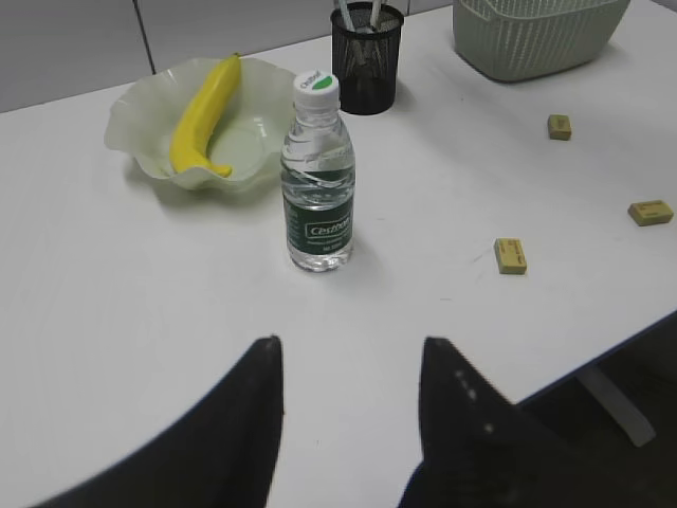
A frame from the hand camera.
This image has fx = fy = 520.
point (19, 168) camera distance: 56 cm.
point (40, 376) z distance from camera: 39 cm.
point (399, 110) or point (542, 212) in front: Point (542, 212).
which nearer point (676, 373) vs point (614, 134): Point (614, 134).
